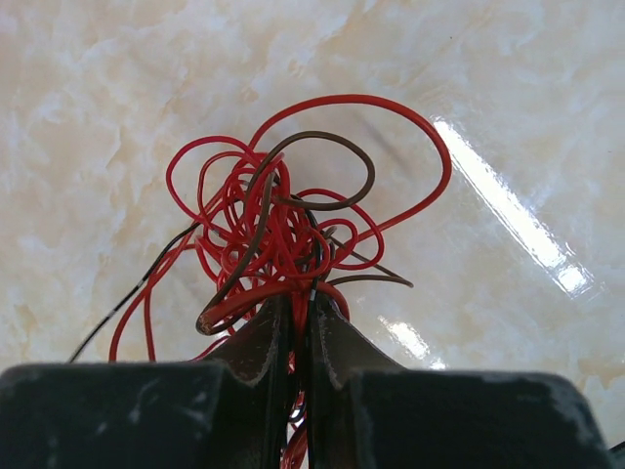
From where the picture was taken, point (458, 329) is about 0.205 m away.
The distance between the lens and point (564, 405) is 0.032 m.
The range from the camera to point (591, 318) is 0.191 m.
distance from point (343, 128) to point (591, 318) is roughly 0.159 m
